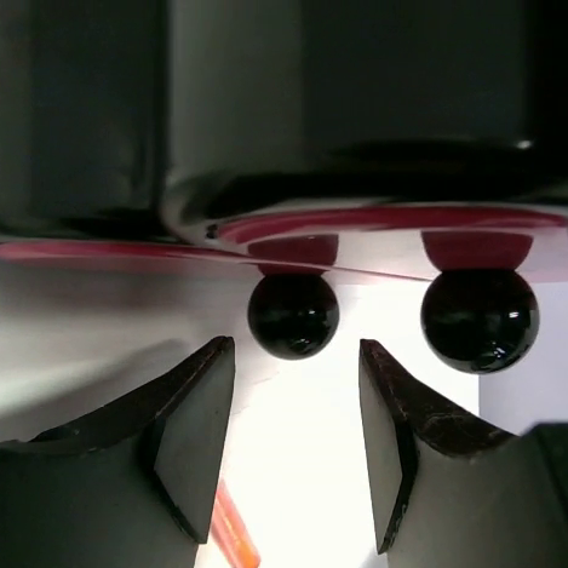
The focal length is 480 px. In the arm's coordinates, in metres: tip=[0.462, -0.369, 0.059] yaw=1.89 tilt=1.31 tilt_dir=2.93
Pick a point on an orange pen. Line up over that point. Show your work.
Orange pen: pixel (228, 527)
Spot straight below the gripper: (294, 348)
Offset right in the image ≈ 0.020 m, after correcting for the viewing angle (in raw pixels, the point is left of the landing spot)
Offset up in the image ≈ -0.068 m
Image right, in the arm's axes = (cos(yaw), sin(yaw)) = (cos(1.89), sin(1.89)) = (-0.314, 0.949)
Image up, in the arm's axes = (-sin(yaw), cos(yaw)) = (-0.949, -0.314)
Move = offset right · image right + offset up · image up = 0.020 · (-0.314, 0.949) + (-0.068) · (-0.949, -0.314) = (0.058, 0.040) m
Target = tip + move = (0.462, -0.369) + (0.058, 0.040) = (0.520, -0.329) m
Distance to move = √(0.058² + 0.040²) = 0.070 m
Lined up before moving (within 0.02 m)? 0.070 ≥ 0.02, so no
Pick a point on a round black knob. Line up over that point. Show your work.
Round black knob: pixel (478, 314)
Spot straight below the gripper: (294, 348)
Offset right in the image ≈ -0.008 m, after correcting for the viewing angle (in raw pixels, the point is right of the landing spot)
Offset up in the image ≈ 0.009 m
Image right, in the arm's axes = (cos(yaw), sin(yaw)) = (cos(1.89), sin(1.89)) = (-0.314, 0.949)
Image up, in the arm's axes = (-sin(yaw), cos(yaw)) = (-0.949, -0.314)
Move = offset right · image right + offset up · image up = -0.008 · (-0.314, 0.949) + 0.009 · (-0.949, -0.314) = (-0.006, -0.010) m
Target = tip + move = (0.462, -0.369) + (-0.006, -0.010) = (0.456, -0.379) m
Distance to move = √((-0.006)² + (-0.010)²) = 0.012 m
Lined up before moving (within 0.02 m)? 0.012 < 0.02, so yes
